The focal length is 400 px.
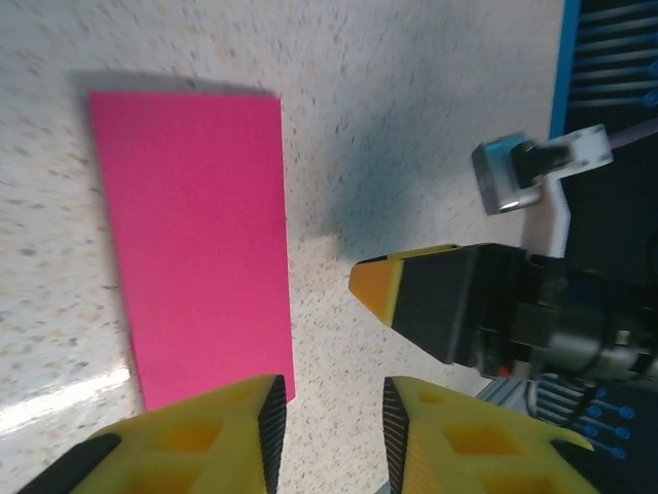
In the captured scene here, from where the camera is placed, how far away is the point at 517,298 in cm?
19.2

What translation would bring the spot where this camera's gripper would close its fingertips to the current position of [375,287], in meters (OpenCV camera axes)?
(0.024, -0.012, 0.120)

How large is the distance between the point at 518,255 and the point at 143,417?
0.588 ft

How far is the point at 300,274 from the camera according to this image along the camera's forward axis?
254 millimetres

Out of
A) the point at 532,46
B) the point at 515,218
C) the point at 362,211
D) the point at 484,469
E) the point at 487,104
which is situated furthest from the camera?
the point at 515,218

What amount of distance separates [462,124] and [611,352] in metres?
0.232

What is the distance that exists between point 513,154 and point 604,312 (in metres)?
0.091

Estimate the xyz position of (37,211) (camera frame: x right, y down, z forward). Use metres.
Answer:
(-0.112, -0.013, 0.152)

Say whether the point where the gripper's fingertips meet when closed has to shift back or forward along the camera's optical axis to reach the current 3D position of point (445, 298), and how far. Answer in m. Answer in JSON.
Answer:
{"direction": "forward", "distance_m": 0.104}

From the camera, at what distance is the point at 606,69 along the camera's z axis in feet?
1.736

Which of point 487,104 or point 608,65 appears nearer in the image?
point 487,104

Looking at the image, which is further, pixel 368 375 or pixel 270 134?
pixel 368 375

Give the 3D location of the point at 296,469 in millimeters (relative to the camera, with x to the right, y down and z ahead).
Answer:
(-23, 160, 284)

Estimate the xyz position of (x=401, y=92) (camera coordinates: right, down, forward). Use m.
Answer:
(0.053, -0.113, 0.292)

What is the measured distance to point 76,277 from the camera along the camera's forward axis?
165 mm

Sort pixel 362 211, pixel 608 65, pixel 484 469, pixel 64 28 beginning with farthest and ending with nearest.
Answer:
pixel 608 65 → pixel 362 211 → pixel 64 28 → pixel 484 469

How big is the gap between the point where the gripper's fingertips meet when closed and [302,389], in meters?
0.193

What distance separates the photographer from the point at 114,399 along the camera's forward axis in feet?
0.607

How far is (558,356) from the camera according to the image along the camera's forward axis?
0.204 m

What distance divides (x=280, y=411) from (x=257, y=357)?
0.162 m

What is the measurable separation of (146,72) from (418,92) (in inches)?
8.13

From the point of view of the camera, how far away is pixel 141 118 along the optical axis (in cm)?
17.1

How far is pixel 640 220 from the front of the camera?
0.530 m

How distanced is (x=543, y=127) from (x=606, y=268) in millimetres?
229

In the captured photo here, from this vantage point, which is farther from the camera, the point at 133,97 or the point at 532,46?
the point at 532,46

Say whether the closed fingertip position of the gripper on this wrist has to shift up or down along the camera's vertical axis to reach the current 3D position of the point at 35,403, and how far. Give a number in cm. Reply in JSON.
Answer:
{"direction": "down", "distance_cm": 3.0}

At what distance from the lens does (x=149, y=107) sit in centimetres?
17.2
